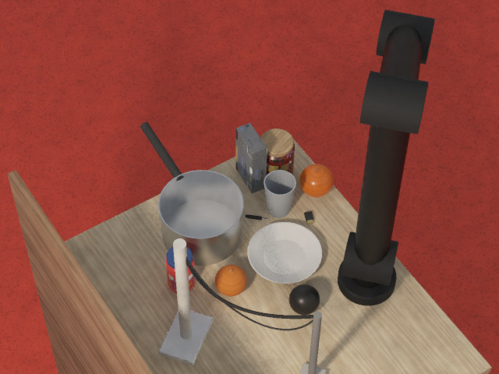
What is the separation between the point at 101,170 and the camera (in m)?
4.079

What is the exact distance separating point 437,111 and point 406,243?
0.605 m

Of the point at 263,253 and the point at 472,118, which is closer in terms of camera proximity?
the point at 263,253

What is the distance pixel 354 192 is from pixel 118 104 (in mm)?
926

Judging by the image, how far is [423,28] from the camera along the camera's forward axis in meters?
2.549

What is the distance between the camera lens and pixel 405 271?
9.065ft

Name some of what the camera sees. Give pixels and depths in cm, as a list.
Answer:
- plate (284, 252): 278.8 cm
- jar (279, 150): 283.1 cm

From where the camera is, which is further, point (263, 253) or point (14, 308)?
point (14, 308)

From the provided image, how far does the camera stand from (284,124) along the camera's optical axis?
4212 millimetres

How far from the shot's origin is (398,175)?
2.370m

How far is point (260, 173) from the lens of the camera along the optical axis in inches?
112.26

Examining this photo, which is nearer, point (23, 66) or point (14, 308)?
point (14, 308)

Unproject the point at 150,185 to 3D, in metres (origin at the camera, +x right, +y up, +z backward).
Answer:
(-0.342, 0.004, -4.039)

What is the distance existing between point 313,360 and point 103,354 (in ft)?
1.465

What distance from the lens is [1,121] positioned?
13.812 feet

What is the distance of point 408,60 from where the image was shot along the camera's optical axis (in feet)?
7.719

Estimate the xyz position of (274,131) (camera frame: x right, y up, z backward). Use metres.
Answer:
(0.062, 0.136, -2.868)

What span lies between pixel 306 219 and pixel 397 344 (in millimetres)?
393
